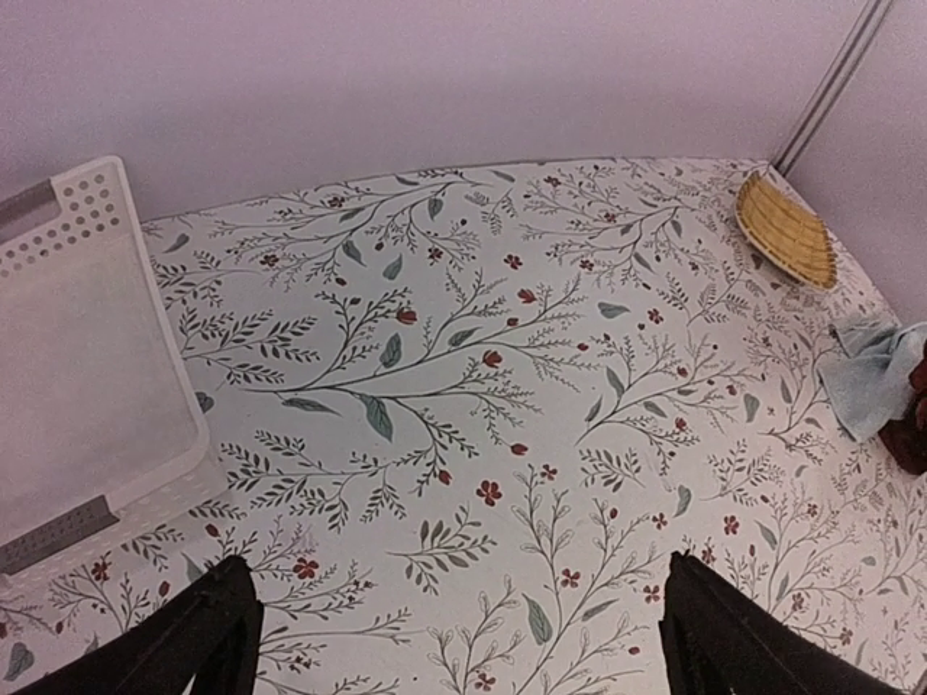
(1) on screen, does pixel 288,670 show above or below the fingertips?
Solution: below
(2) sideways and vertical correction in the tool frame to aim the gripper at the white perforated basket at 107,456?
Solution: left 23.9 cm, then down 10.0 cm
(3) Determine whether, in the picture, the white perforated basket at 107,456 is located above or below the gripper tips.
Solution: above
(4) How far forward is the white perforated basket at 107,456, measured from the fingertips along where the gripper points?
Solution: about 14.7 cm
